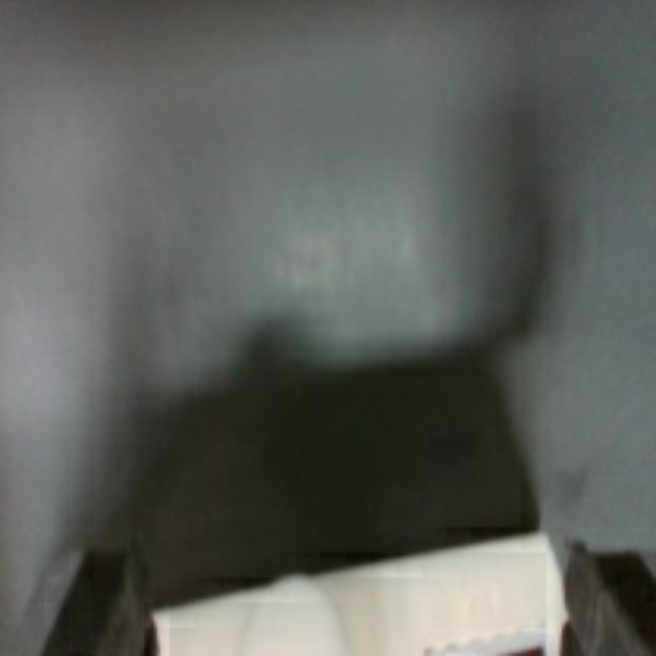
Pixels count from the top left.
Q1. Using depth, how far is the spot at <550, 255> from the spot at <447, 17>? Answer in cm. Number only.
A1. 3.4

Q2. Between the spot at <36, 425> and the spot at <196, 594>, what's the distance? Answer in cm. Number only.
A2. 3.9

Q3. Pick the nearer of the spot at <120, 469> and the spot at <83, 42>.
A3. spot at <83, 42>

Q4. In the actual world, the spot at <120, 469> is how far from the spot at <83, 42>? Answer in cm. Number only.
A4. 4.6

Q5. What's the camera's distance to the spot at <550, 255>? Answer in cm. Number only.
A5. 9.1

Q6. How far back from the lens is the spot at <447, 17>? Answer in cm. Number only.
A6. 7.5

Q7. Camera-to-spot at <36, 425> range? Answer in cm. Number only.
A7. 9.1

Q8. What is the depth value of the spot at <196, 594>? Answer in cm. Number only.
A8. 11.0

